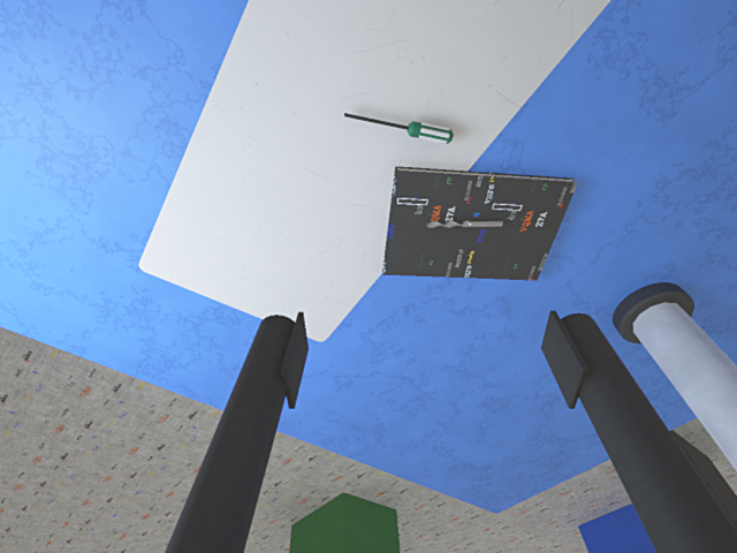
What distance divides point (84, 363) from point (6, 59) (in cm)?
149.9

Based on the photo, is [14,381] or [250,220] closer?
[250,220]

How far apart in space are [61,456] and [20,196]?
2.04m

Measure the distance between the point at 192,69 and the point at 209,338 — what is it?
1.010 feet

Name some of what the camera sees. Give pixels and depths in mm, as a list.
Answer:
- screwdriver [416, 129]: 352 mm
- book [468, 199]: 400 mm

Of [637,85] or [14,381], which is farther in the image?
[14,381]

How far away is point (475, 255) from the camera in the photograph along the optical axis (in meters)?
0.44

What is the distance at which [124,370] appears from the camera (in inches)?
21.45

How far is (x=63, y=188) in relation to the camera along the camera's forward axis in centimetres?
38.9

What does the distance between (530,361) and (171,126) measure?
513 millimetres

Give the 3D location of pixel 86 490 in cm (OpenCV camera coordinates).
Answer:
(-139.1, 105.9, 208.7)

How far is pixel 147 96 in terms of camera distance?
34.3 centimetres

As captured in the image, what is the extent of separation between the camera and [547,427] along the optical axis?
677 millimetres

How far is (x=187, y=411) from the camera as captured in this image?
173.3 centimetres

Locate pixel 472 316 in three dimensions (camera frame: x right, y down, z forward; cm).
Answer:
(13.2, 5.0, 51.1)

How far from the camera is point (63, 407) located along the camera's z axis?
1.68m

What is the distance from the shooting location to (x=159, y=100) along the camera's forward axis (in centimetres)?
34.5
